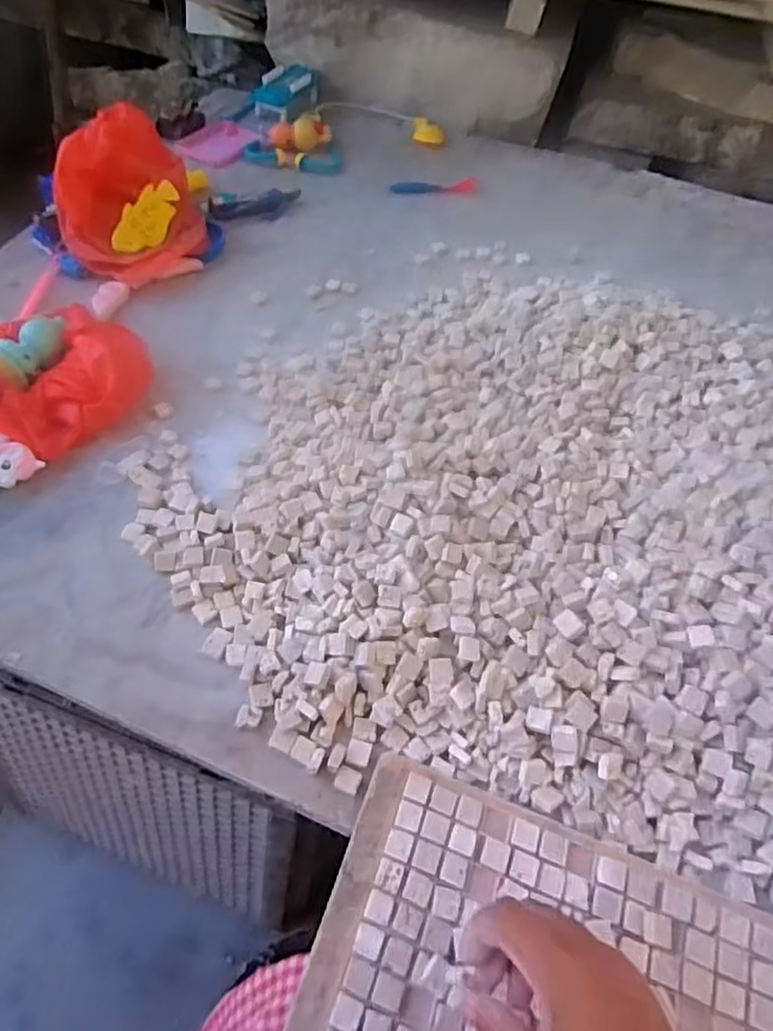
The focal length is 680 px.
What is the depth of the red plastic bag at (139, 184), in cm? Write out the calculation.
Endpoints: (129, 103), (129, 289)
True span: about 21.2 cm
Span in pixels = 289 - 103 = 186 px
Depth = focal length * true span / span in pixels = 680 * 21.2 / 186 = 77.5 cm
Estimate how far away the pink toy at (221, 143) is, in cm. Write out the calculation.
Endpoints: (184, 163), (249, 128)
True span: about 10.8 cm
Span in pixels = sqrt((249 - 184)^2 + (163 - 128)^2) = 74 px
Depth = focal length * true span / span in pixels = 680 * 10.8 / 74 = 99.2 cm
